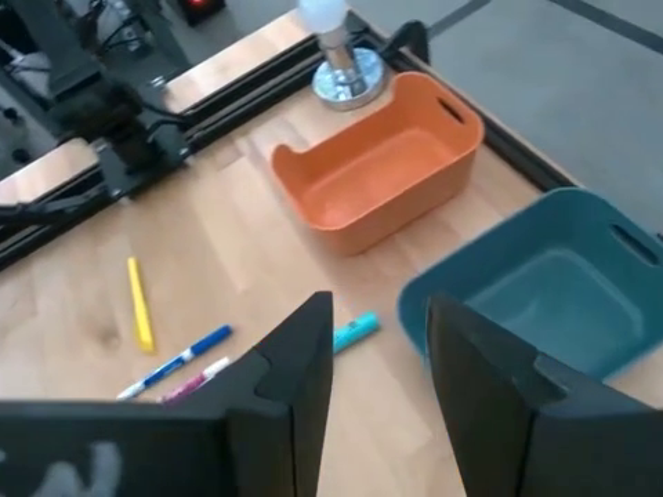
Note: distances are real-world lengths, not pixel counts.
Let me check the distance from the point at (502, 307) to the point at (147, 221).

I get 45.8 cm.

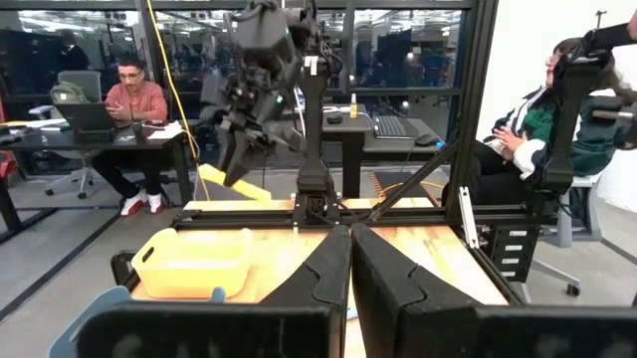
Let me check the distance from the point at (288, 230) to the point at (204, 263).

I get 21.9 cm.

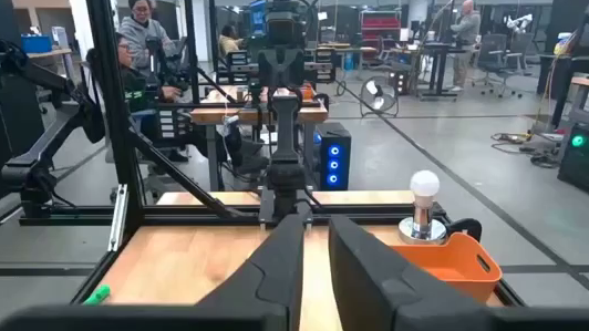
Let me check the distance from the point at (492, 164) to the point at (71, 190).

I get 398.4 cm.

